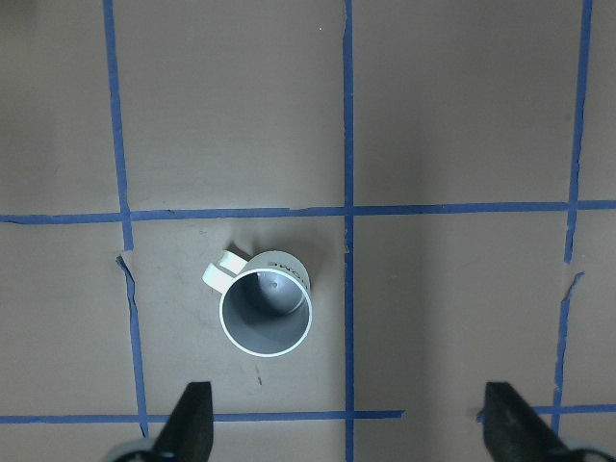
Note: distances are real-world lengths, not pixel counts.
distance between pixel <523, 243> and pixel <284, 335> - 10.8 in
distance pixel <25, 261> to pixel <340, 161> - 14.2 in
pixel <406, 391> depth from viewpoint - 20.2 in
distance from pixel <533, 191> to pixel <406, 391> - 10.3 in
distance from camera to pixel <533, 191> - 18.7 in
